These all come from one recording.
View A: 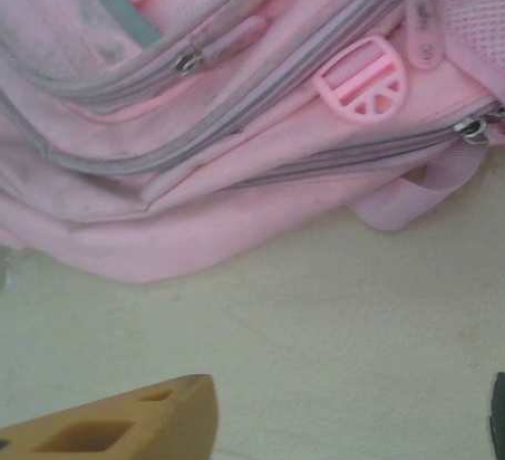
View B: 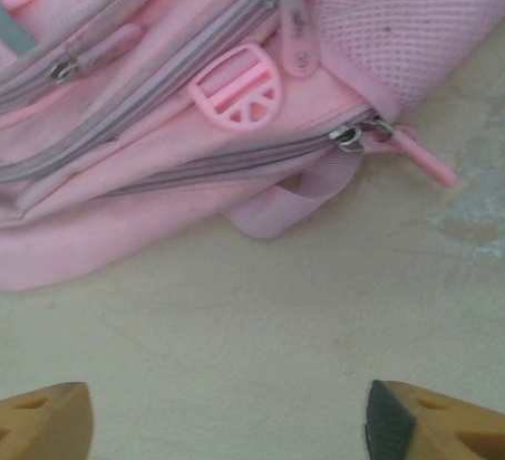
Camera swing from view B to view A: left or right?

Left

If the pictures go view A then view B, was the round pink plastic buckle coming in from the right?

Yes

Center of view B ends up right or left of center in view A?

Right

